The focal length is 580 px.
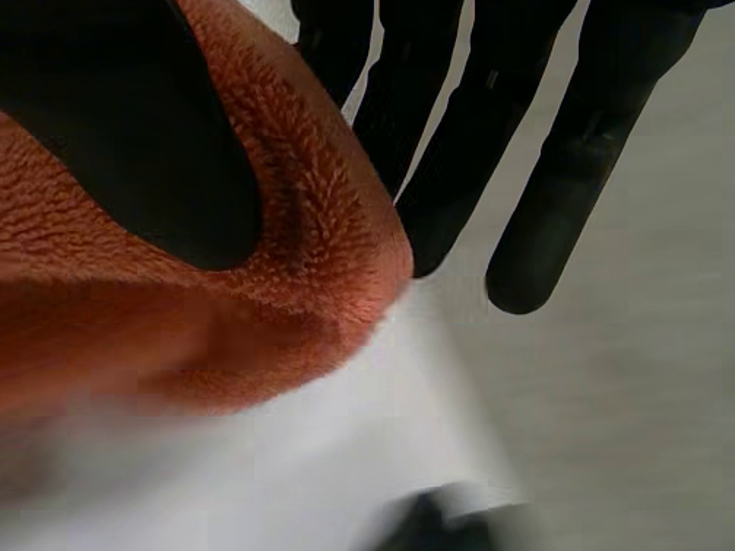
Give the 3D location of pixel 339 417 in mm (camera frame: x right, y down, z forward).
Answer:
(-20, 102, 411)

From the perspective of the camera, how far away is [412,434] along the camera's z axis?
0.497 meters

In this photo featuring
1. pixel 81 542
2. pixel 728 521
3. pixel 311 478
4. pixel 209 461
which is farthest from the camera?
pixel 728 521

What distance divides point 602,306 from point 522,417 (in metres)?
0.139

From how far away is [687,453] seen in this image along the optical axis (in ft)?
1.757

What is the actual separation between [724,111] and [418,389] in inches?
14.24

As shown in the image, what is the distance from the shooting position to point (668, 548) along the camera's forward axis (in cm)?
54.6

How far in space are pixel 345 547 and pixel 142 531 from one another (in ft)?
0.487

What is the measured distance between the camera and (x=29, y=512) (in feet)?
0.674

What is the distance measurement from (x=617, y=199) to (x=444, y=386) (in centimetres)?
25.1

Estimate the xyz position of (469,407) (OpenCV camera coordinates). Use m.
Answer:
(0.109, 0.141, 0.619)

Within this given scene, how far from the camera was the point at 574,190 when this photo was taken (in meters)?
0.123

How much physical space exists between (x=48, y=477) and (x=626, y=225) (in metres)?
0.507

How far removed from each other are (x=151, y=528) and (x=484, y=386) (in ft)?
1.400

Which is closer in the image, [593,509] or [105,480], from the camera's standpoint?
[105,480]

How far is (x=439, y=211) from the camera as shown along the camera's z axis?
0.138 meters

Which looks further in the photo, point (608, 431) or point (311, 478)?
point (608, 431)

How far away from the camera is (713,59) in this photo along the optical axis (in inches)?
20.10

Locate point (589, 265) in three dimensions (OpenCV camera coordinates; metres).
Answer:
(0.213, -0.009, 0.561)

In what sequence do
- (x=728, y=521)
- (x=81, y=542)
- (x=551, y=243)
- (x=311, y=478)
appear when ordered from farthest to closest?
(x=728, y=521)
(x=311, y=478)
(x=81, y=542)
(x=551, y=243)

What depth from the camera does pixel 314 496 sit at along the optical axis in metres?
0.346

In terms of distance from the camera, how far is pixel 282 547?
304 millimetres

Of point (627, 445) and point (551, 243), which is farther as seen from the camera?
point (627, 445)
